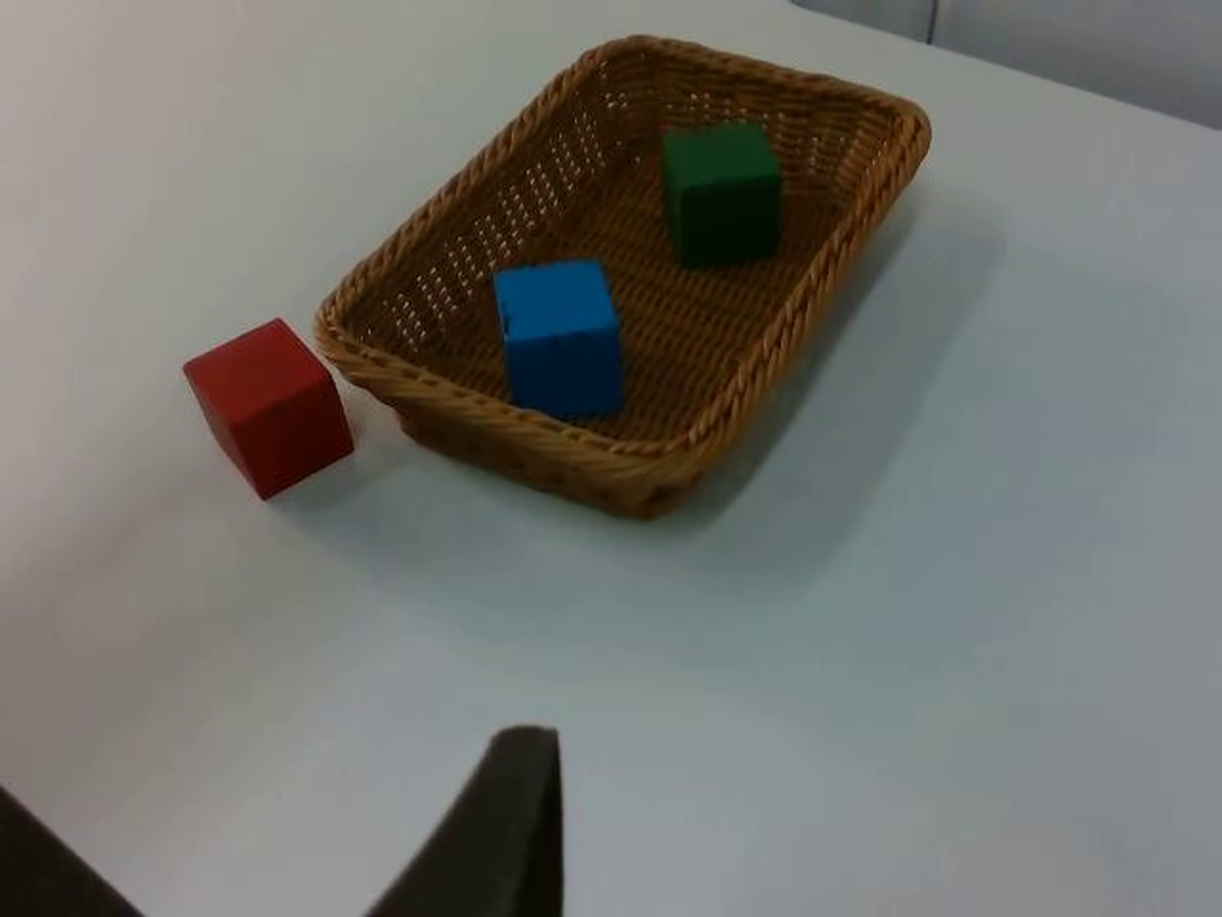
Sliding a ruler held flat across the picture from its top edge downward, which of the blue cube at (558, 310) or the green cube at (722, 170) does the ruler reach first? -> The green cube
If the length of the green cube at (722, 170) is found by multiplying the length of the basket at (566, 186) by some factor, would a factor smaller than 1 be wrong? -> No
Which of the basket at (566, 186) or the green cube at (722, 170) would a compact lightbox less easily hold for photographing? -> The basket
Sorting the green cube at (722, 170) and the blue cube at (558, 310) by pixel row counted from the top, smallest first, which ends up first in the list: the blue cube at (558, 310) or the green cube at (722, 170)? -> The green cube
